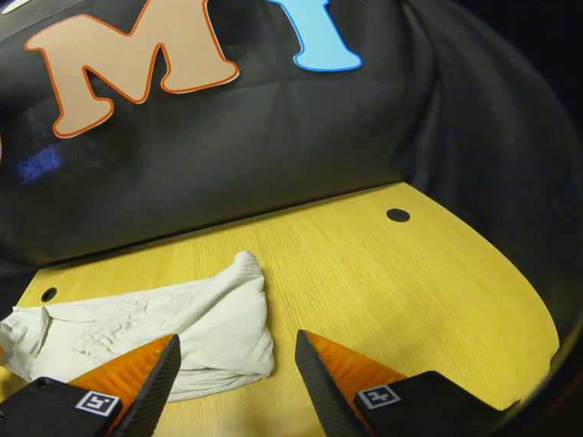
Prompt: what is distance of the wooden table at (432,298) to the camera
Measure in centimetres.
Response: 33

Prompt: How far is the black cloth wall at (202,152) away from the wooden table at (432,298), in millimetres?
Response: 495

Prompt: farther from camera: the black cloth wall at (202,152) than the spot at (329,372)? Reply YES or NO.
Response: YES

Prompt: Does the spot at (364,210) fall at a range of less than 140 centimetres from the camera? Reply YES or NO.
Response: YES

